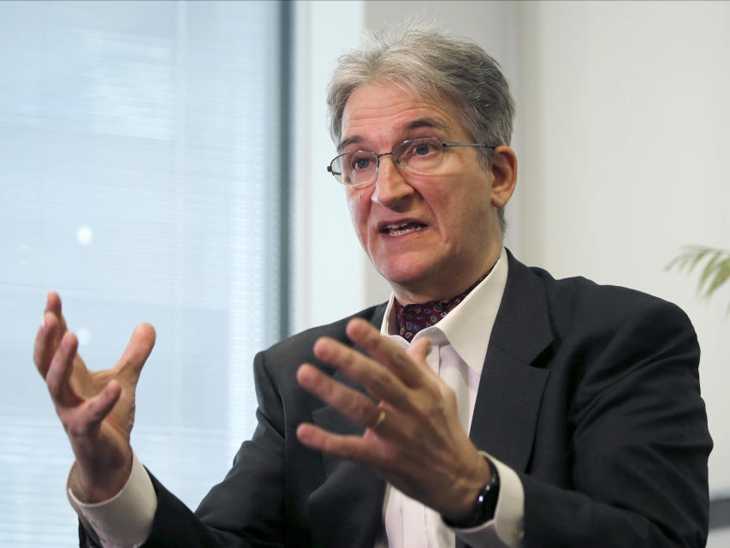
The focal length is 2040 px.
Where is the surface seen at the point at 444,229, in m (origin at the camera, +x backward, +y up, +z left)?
(-3.77, 0.08, -0.15)

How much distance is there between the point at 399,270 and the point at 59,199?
3398mm

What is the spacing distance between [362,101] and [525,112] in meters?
3.58

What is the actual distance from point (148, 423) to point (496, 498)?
4472 mm

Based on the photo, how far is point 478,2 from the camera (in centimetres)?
738

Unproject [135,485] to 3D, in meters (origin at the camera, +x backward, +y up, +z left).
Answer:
(-3.09, -0.32, 0.35)

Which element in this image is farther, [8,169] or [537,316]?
[8,169]

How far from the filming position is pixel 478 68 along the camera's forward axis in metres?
4.00

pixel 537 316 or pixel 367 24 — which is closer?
pixel 537 316

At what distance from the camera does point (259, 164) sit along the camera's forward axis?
7698 millimetres

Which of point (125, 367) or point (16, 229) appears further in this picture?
point (16, 229)

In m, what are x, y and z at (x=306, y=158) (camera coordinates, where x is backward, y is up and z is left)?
(-7.62, 0.43, 0.22)

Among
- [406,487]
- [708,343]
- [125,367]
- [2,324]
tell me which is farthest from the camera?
[2,324]

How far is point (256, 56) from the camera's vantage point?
7807 mm

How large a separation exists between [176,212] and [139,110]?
393 mm

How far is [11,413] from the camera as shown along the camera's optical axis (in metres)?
6.54

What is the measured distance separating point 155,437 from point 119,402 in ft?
12.8

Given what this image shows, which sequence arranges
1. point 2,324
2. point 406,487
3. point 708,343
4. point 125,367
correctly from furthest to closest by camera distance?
point 2,324 > point 708,343 > point 125,367 > point 406,487

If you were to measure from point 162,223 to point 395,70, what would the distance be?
11.1 ft

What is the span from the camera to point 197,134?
7.50m

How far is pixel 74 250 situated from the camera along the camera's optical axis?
6.93 m

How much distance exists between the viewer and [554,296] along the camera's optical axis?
12.3 ft

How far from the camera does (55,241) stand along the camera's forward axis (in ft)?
22.6
